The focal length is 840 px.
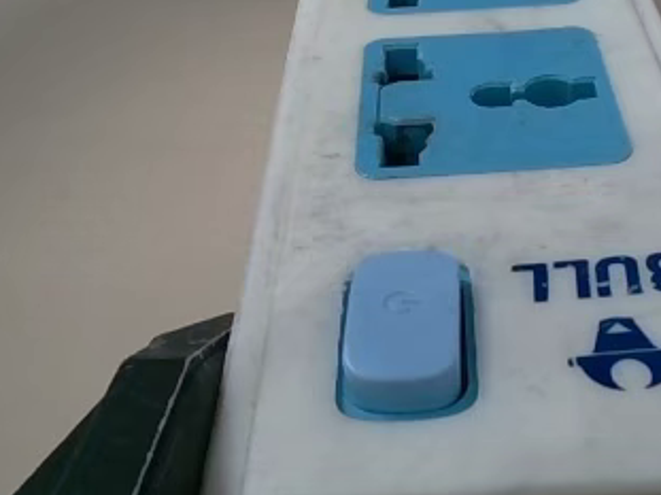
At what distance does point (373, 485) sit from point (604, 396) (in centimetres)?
2.1

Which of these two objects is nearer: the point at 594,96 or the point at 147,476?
the point at 147,476

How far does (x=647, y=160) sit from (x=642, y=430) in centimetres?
3.7

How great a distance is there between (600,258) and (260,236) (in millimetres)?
35

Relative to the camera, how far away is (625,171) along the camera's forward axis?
89 mm

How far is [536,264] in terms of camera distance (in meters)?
0.080

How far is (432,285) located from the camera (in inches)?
2.97

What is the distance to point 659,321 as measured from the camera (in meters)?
0.073

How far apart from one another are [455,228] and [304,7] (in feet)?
0.196

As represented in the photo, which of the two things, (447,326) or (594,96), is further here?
(594,96)

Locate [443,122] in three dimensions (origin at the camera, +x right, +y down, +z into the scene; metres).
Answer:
(0.014, -0.015, 0.101)

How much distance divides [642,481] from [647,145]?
0.145 feet

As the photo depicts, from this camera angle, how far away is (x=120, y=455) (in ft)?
0.223

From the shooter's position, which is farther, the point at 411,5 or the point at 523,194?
the point at 411,5

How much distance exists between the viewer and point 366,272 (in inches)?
3.05

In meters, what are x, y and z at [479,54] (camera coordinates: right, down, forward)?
(0.020, -0.026, 0.111)

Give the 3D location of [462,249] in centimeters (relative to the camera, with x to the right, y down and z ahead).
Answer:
(1.3, 0.0, 8.3)

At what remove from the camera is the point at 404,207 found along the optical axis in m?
0.089

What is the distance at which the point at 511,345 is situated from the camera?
74 mm

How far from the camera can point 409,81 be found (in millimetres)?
109
